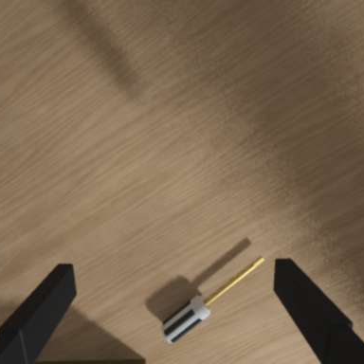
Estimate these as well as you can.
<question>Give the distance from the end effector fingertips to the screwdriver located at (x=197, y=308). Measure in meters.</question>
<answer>roughly 0.104 m</answer>
